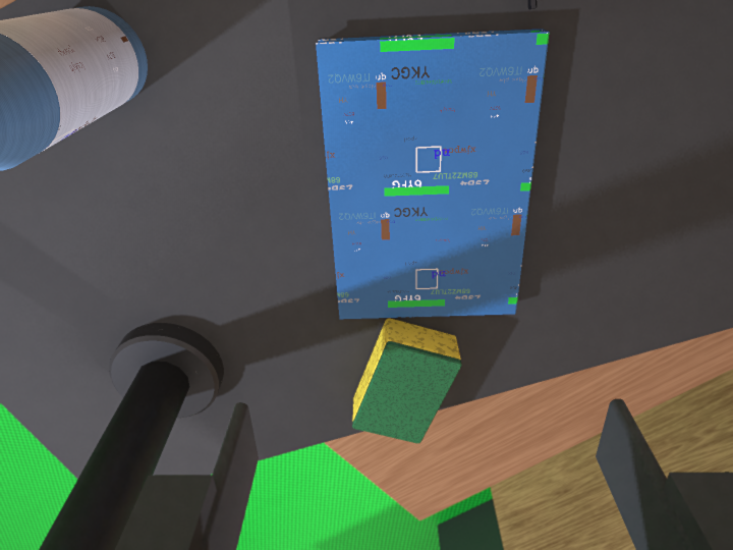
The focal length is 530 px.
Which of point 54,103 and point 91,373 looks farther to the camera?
point 91,373

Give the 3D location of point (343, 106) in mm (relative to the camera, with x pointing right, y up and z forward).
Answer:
(-14, 104, 330)

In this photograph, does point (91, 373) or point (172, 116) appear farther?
point (91, 373)

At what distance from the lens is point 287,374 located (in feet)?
1.513

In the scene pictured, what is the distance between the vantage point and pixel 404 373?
41.1 centimetres

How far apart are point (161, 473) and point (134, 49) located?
1.304ft

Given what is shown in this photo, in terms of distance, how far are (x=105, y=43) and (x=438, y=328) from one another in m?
0.299

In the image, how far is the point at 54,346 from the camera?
0.449 meters

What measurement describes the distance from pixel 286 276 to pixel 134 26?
0.192 meters

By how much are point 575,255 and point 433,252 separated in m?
0.110

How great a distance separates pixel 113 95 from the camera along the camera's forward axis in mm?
295

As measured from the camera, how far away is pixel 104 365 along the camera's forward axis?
45.9 centimetres

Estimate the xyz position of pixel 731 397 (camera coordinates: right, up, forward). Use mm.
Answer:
(449, -151, 657)

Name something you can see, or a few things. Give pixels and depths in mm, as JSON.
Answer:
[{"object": "sponge", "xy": [405, 381], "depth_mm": 415}, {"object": "book", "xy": [430, 168], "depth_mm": 349}, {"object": "bottle", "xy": [63, 76], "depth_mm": 244}]

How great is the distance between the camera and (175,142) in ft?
1.176

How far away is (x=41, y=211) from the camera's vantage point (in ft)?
1.266

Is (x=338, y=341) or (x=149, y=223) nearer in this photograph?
(x=149, y=223)

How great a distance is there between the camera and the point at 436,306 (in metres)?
0.405
